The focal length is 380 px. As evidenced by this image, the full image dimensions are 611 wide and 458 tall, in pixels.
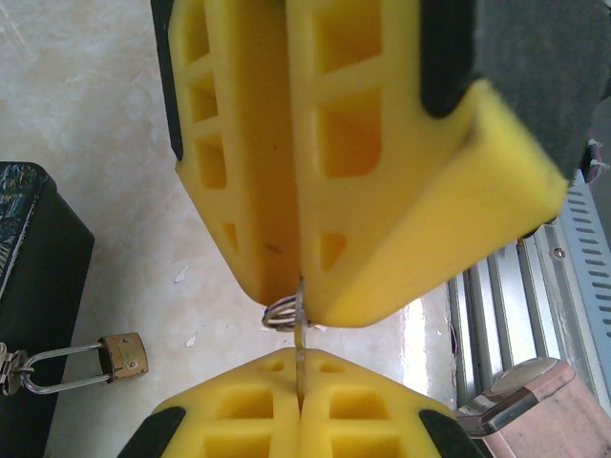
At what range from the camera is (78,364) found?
259 millimetres

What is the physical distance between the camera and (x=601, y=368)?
0.935ft

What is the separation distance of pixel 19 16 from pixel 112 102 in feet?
0.606

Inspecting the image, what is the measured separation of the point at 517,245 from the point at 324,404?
0.330 meters

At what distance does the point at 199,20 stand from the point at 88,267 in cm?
27.5

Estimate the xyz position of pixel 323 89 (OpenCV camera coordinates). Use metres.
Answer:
(0.003, -0.018, 0.048)

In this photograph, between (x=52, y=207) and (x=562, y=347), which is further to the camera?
(x=562, y=347)

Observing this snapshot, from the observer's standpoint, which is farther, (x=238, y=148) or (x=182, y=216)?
(x=182, y=216)

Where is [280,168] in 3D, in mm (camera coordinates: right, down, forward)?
(-3, -12, 68)

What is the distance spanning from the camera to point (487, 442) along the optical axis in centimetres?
20.9

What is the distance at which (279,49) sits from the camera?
0.218 ft

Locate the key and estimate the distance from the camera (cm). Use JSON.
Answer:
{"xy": [299, 334], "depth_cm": 6.8}

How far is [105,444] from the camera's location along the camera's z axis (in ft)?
0.779

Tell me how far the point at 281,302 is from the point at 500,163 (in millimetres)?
44

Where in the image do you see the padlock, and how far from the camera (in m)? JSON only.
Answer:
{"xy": [124, 352], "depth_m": 0.246}

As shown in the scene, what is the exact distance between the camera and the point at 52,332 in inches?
9.38

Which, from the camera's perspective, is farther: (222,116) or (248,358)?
(248,358)

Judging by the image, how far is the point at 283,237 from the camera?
7.0cm

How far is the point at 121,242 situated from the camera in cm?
30.5
